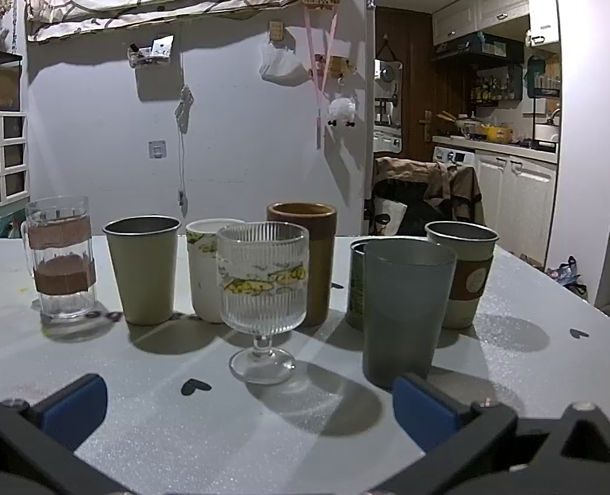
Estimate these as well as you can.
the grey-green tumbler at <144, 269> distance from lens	16 inches
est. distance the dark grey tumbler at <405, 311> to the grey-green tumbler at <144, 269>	10 inches
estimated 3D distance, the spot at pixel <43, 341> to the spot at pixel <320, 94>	43 inches
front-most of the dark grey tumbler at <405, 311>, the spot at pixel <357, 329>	The dark grey tumbler at <405, 311>
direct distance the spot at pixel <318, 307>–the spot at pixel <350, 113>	37 inches
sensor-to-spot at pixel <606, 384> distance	13 inches
